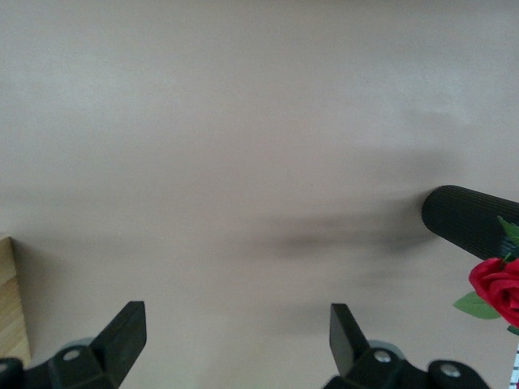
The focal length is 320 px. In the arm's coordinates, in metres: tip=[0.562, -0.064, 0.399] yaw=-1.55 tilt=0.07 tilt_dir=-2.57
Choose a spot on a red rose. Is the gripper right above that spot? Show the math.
Red rose: pixel (495, 284)
Where the gripper would land: (244, 189)
Gap right in the picture ≈ 0.196 m
Gap up in the picture ≈ -0.024 m
Picture right, in the arm's axes = (cos(yaw), sin(yaw)) = (cos(-1.55), sin(-1.55)) = (0.021, -1.000)
Picture up, in the arm's axes = (-sin(yaw), cos(yaw)) = (1.000, 0.021)
Move = gap right × picture right + gap up × picture up = 0.196 × (0.021, -1.000) + (-0.024) × (1.000, 0.021) = (-0.020, -0.197) m
New position = tip + move = (0.562, -0.064) + (-0.020, -0.197) = (0.542, -0.261) m
Distance to move = √((-0.020)² + (-0.197)²) = 0.198 m
Lined up (within 0.02 m)? 0.198 ≥ 0.02, so no
